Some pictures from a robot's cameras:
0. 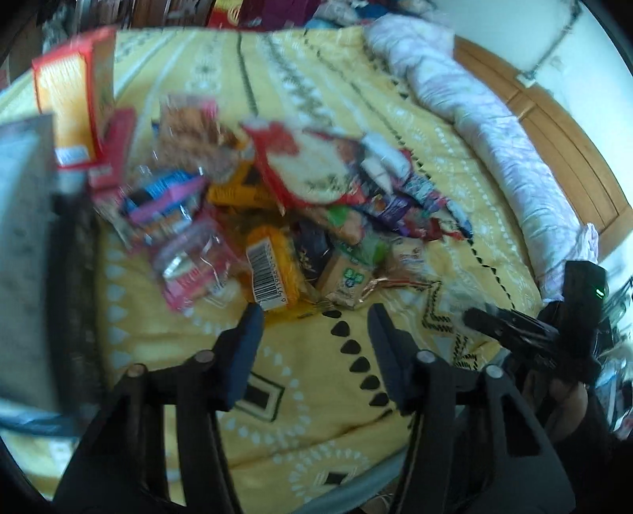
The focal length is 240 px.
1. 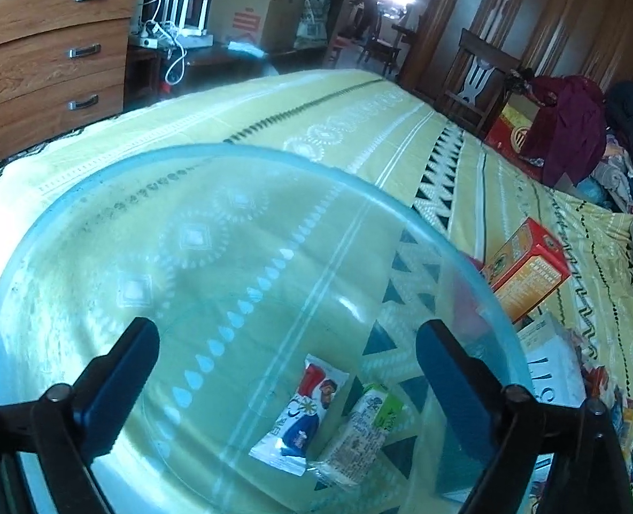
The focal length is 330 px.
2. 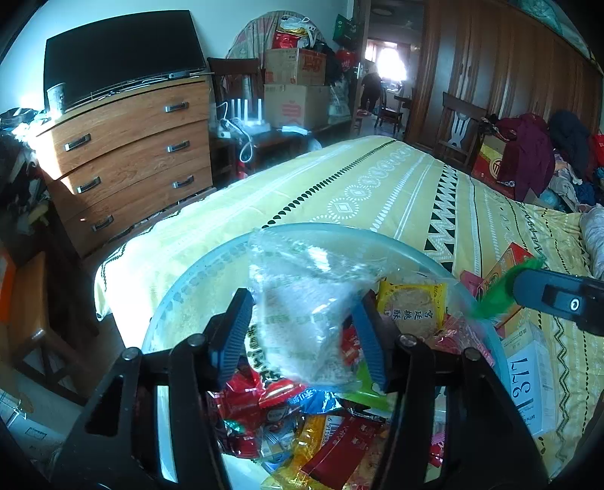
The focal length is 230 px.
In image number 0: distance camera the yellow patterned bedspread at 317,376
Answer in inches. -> 6.6
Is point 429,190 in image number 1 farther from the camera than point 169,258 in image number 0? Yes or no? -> Yes
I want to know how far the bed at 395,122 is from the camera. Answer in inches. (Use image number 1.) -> 32.8
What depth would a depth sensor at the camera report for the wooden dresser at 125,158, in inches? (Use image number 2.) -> 25.8
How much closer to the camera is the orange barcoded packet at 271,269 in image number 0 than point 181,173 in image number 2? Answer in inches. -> 29.3
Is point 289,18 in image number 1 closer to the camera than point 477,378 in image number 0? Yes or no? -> No
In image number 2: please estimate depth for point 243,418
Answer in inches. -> 4.7
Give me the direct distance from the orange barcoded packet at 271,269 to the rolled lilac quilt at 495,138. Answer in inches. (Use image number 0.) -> 26.1
